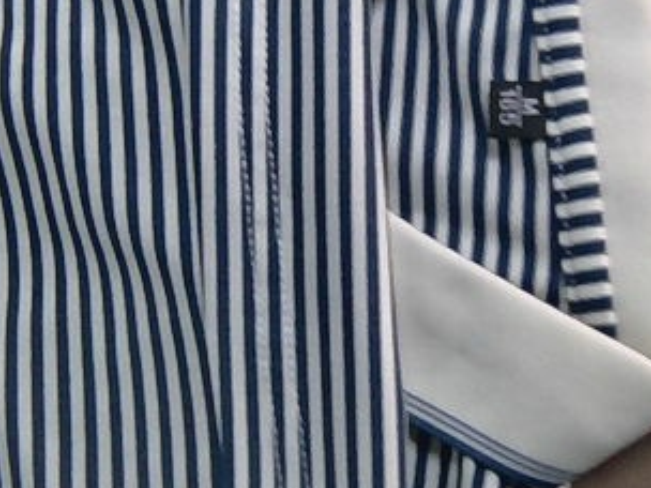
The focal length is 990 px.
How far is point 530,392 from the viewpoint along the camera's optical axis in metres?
0.23

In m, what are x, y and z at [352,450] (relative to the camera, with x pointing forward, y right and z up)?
(0.229, 0.006, -0.048)

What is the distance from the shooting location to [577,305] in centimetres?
22.8

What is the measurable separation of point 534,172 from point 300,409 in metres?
0.08

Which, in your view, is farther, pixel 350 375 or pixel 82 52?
pixel 82 52

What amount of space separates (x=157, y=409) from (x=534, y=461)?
93mm

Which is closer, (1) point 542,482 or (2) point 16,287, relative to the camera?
(1) point 542,482

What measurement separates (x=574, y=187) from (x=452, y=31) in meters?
0.05

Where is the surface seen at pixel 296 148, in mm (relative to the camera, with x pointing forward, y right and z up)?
(240, -7, 23)

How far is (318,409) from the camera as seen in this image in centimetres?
23.2

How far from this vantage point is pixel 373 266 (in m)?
0.23

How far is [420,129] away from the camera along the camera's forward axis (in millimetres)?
244

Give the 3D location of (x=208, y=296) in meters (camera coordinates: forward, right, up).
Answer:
(0.239, -0.028, -0.013)

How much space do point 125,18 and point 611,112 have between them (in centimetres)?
12.3

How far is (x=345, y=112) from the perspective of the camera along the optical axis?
9.33 inches

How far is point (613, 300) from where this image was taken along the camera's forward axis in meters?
0.23

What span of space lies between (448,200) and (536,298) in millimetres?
32

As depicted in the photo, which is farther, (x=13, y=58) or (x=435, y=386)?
(x=13, y=58)

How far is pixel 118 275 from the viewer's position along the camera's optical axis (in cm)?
25.1

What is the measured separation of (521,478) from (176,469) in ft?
0.28

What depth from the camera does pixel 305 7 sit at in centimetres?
24.2
